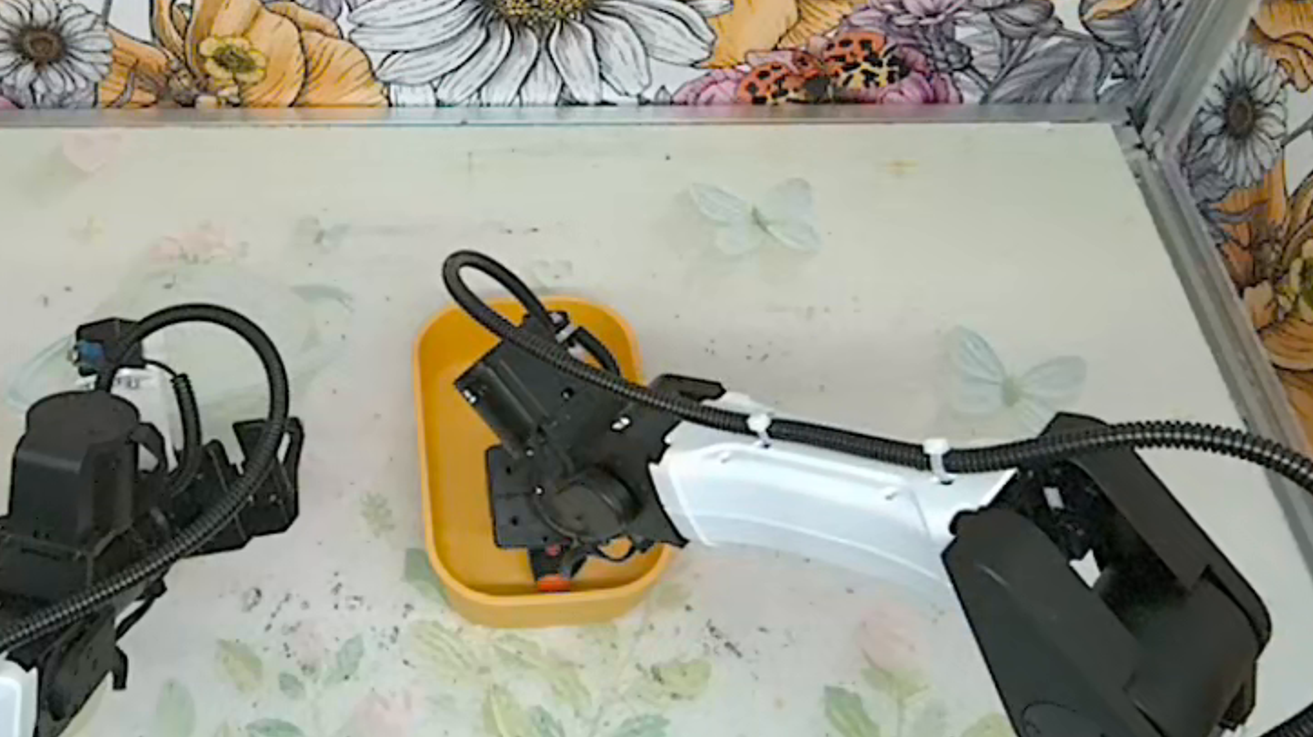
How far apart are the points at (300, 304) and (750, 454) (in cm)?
53.8
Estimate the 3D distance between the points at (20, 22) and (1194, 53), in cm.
102.3
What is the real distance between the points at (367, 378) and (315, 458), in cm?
8.8
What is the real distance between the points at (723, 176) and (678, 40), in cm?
12.7
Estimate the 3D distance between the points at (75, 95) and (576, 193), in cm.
47.0
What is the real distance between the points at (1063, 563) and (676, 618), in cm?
44.9
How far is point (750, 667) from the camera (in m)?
0.91
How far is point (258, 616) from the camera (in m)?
0.94
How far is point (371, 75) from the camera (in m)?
1.25
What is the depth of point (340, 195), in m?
1.19
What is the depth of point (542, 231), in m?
1.16
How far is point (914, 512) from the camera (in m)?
0.56
